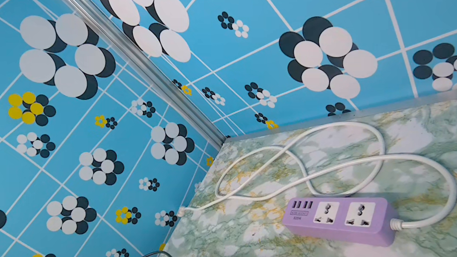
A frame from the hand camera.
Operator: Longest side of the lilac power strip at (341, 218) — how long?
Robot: About 15.0 centimetres
